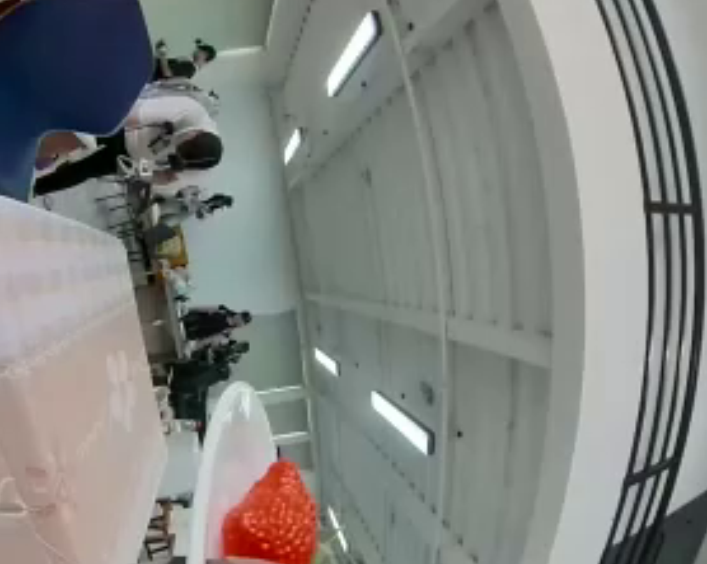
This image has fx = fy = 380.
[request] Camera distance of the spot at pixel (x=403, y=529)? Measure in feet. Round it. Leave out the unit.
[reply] 14
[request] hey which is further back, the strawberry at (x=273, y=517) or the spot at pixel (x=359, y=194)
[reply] spot at pixel (x=359, y=194)
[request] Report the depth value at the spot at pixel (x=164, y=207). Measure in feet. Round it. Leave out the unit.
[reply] 18
